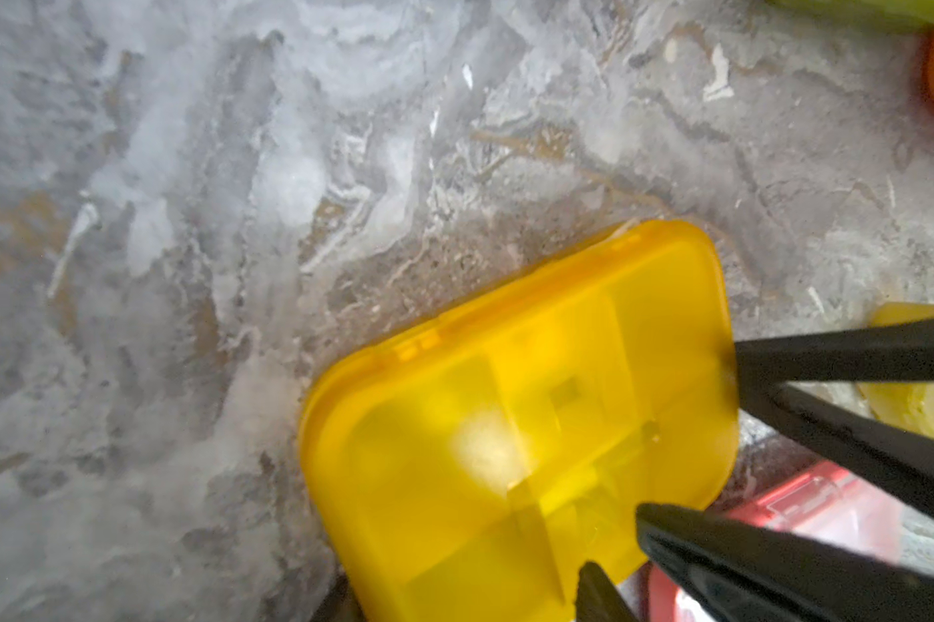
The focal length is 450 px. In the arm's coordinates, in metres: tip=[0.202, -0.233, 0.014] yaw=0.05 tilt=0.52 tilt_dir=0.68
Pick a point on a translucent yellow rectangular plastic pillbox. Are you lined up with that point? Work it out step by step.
Translucent yellow rectangular plastic pillbox: pixel (497, 450)
Spot straight below the gripper: (469, 586)
Gap right in the image: about 0.002 m
Gap up in the image: about 0.032 m
Image right, in the arm's axes = (cos(yaw), sin(yaw)) = (cos(0.05), sin(0.05)) = (0.999, 0.050)
Image up, in the arm's axes = (-sin(yaw), cos(yaw)) = (-0.050, 0.999)
Move = gap right * image right + gap up * image up = 0.002 * (0.999, 0.050) + 0.032 * (-0.050, 0.999) = (0.000, 0.032) m
New position = tip + move = (0.202, -0.233) + (0.000, 0.032) = (0.202, -0.201) m
Length of the move = sqrt(0.000^2 + 0.032^2) = 0.032 m
Lined up (within 0.02 m)? 0.032 >= 0.02, so no
